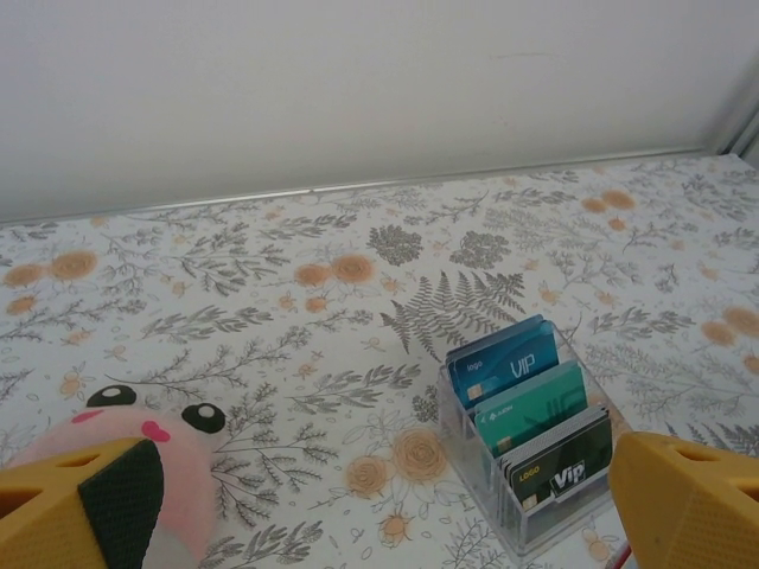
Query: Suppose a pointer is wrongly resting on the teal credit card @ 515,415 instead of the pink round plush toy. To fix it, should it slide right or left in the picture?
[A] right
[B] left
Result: [B]
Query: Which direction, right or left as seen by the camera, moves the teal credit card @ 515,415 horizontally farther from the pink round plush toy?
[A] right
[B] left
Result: [A]
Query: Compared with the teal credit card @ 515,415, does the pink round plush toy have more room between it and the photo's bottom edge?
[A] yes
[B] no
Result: [B]
